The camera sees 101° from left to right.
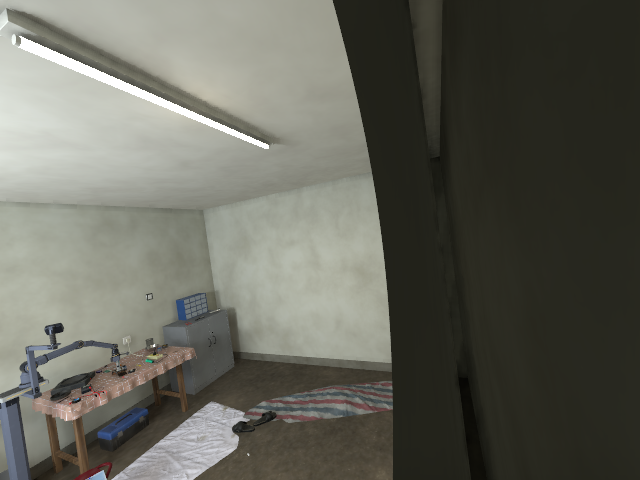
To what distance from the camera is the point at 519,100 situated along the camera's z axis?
292 mm

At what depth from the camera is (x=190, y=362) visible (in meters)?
3.460

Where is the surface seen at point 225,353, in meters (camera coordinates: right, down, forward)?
(-1.427, 1.714, 4.004)

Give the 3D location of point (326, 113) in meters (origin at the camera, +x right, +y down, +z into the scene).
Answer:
(0.038, -0.745, 1.560)

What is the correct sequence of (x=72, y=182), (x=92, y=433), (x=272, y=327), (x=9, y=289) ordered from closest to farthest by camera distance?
(x=72, y=182), (x=9, y=289), (x=92, y=433), (x=272, y=327)

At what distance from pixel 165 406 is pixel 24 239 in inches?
93.94

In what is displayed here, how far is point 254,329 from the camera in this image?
13.936ft

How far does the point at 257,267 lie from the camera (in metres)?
4.138

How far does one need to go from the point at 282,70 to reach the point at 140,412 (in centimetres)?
366.2

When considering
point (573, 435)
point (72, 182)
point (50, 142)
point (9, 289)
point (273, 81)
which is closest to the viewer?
point (573, 435)

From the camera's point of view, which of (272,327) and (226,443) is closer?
(226,443)

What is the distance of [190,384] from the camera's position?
11.423 feet

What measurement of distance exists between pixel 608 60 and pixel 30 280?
382.3cm

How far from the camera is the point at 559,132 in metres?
0.213

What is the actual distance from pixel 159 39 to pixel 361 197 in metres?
2.737

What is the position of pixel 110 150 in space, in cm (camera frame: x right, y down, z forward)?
(-131.5, -56.2, 166.4)

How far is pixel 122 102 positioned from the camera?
3.879 feet

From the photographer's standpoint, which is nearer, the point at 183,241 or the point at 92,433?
the point at 92,433

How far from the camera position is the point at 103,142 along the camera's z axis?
1.543 meters

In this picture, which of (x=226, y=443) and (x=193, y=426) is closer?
(x=226, y=443)

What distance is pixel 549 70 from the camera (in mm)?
216

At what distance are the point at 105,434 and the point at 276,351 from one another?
6.823ft

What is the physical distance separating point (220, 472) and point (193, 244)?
3.025 m
